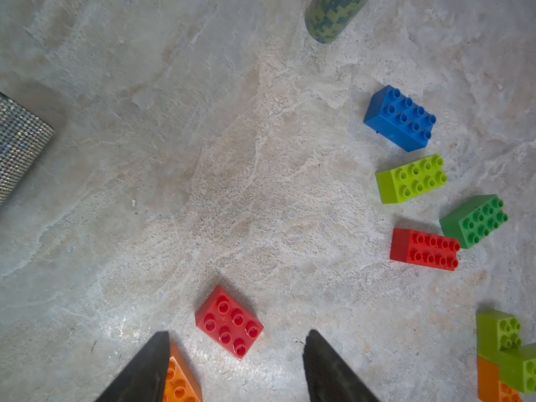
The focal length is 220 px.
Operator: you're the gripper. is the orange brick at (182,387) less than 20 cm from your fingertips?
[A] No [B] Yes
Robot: B
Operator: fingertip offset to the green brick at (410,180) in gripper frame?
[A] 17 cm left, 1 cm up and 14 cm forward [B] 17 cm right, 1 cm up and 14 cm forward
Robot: B
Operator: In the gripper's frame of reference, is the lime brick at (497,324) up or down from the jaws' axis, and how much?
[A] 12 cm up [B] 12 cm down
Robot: B
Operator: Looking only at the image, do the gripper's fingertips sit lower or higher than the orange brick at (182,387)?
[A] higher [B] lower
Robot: A
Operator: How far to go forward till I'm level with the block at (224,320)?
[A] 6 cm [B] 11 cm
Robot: A
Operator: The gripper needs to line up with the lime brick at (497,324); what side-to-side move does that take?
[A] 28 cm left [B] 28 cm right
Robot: B
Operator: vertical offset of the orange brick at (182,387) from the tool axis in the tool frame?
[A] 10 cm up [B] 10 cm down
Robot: B
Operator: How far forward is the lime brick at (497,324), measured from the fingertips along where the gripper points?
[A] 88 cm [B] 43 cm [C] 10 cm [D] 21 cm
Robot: C
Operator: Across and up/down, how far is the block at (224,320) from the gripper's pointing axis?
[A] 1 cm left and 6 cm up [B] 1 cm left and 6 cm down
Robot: B
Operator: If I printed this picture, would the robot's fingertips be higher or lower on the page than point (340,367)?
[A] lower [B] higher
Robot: B
